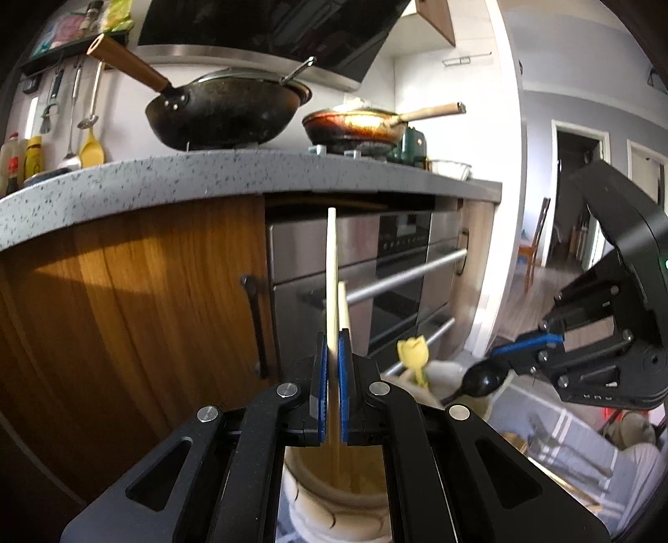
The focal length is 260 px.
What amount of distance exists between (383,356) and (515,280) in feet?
7.555

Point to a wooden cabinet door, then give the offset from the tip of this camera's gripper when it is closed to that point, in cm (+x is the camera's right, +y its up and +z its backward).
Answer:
[125, 313], offset (-20.9, -0.4, -6.3)

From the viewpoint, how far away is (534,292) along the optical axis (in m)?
1.844

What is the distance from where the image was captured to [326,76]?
0.774 m

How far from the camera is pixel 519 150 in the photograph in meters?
0.757

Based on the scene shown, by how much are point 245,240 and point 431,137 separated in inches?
45.11

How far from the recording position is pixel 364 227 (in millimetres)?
396

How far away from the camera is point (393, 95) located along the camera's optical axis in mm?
1107

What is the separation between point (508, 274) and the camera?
964mm

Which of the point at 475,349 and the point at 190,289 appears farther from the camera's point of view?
the point at 475,349

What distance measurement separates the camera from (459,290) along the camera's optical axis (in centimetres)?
80.6

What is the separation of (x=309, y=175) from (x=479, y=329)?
1158 millimetres

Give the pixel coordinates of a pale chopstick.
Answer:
(331,267)

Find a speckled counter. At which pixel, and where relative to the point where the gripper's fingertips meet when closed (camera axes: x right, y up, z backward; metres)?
[167, 180], offset (-0.140, 0.115, -0.043)

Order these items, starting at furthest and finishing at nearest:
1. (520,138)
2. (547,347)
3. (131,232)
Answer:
(520,138), (131,232), (547,347)

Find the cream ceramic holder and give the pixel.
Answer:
(330, 501)

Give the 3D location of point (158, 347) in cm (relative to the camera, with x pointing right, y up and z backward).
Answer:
(-19.2, -7.8, -22.5)

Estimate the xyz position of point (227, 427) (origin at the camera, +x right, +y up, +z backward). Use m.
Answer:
(-0.032, -0.046, -0.063)

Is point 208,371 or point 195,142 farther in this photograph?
point 195,142

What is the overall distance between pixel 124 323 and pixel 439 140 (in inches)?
50.75

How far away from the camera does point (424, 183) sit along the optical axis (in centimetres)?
43.2
